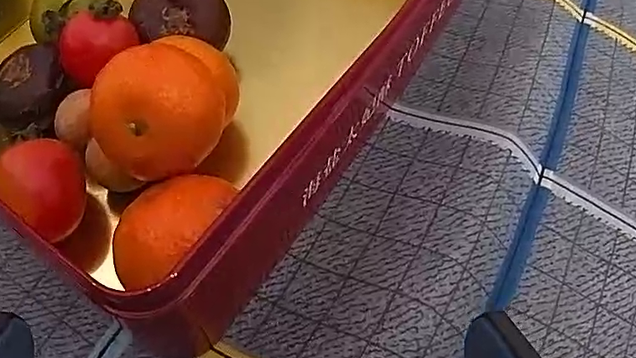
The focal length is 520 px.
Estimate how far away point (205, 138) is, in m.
0.140
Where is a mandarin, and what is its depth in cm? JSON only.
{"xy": [157, 231], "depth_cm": 12.7}
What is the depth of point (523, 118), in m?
0.183
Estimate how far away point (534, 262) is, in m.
0.151
